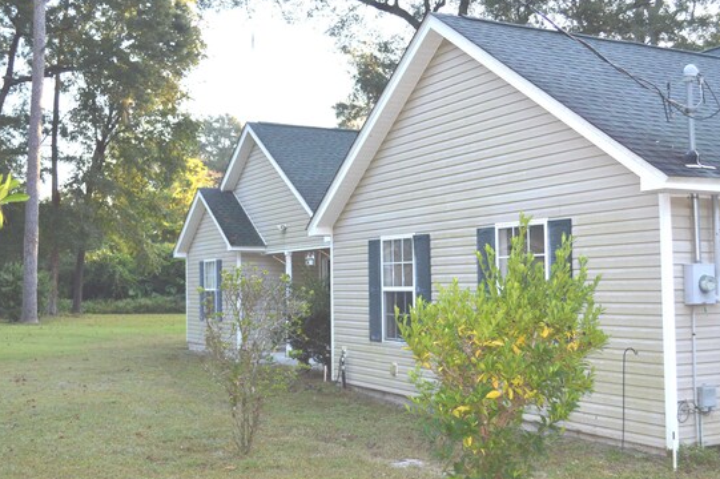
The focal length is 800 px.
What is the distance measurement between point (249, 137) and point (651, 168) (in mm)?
12484

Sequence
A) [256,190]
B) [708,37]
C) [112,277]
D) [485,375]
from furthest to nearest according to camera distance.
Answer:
[112,277] > [708,37] > [256,190] > [485,375]

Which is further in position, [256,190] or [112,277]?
[112,277]

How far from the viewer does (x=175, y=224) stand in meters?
42.5

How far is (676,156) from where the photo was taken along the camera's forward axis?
25.4 ft

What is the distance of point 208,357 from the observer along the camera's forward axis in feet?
55.8

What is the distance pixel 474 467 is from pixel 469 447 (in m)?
0.24

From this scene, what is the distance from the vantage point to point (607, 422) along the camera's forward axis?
8.25 meters

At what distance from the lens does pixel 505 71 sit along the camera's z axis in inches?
366

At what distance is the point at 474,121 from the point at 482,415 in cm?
588

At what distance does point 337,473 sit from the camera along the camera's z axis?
721cm

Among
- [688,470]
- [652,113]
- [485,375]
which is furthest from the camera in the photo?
[652,113]

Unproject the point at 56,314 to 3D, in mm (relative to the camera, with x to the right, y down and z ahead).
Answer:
(-13582, 3368, 35682)

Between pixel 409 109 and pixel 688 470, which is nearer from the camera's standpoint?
pixel 688 470

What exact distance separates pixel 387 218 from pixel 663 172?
16.8ft

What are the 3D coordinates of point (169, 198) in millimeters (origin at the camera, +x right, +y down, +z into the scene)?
(-9820, -2093, 41224)

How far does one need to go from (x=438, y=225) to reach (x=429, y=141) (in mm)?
1176

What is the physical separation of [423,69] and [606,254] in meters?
4.04

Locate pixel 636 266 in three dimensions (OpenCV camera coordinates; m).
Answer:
(2.70, 0.27, 7.95)

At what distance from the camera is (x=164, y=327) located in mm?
29296

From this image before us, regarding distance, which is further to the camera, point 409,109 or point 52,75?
point 52,75

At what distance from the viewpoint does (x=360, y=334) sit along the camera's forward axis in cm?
1254

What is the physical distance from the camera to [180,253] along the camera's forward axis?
21.1 m
